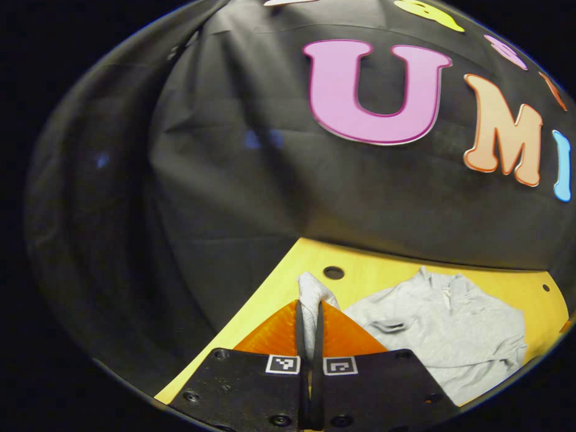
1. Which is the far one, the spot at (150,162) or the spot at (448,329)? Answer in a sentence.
The spot at (150,162) is the more distant one.
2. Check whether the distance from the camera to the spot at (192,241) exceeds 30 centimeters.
Yes.
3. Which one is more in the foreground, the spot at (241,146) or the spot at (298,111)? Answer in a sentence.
The closer one is the spot at (298,111).
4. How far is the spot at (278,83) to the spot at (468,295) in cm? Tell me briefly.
About 72.2 centimeters apart.
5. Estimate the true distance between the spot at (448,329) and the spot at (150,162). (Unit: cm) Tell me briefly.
Approximately 84.6 centimeters.
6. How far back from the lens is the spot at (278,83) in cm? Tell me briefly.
37.1 centimeters or so.
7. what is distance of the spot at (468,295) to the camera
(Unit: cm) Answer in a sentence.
It's roughly 27.1 centimeters from the lens.
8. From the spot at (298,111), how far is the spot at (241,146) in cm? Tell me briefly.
17.3 centimeters
